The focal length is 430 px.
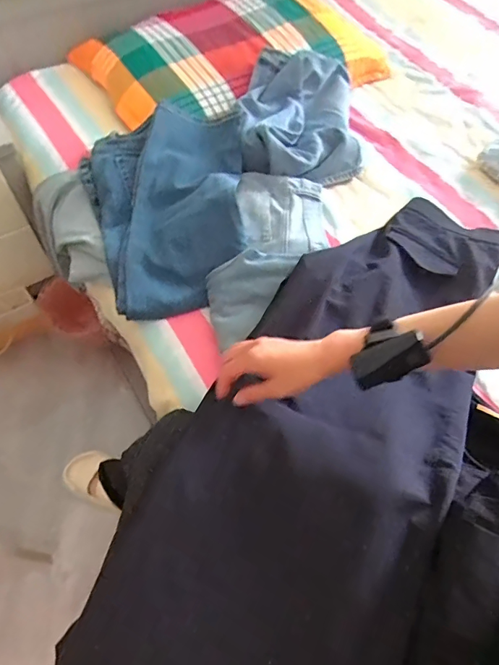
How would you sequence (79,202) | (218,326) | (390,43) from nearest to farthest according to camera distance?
(218,326) → (79,202) → (390,43)

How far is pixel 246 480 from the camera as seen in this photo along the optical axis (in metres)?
0.48

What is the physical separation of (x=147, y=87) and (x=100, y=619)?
3.072 ft

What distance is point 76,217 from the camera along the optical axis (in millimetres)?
777

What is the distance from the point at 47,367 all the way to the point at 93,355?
115 mm

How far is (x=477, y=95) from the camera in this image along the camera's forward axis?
100.8 centimetres

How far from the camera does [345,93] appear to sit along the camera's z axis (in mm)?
981

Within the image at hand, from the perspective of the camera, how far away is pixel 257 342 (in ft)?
1.61

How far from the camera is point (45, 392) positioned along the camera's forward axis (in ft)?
3.53

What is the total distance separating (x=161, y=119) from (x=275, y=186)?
0.827 ft

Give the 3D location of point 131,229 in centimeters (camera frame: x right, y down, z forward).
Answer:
(-19.6, -17.2, 72.0)

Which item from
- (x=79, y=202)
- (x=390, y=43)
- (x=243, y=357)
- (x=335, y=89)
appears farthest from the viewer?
(x=390, y=43)

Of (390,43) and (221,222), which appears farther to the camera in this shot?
(390,43)

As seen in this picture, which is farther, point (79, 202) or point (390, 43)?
point (390, 43)

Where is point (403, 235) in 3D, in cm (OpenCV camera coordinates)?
(26.6, -16.8, 74.6)

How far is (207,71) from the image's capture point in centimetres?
89.7

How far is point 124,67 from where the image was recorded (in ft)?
2.89

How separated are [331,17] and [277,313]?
2.850 feet

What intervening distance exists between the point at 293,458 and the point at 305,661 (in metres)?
0.18

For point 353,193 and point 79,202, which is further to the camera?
point 353,193

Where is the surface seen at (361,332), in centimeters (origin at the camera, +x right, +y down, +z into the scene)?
(11.7, 0.0, 45.2)

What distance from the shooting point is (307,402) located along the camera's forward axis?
53.4 cm

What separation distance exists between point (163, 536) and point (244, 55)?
99.3 cm
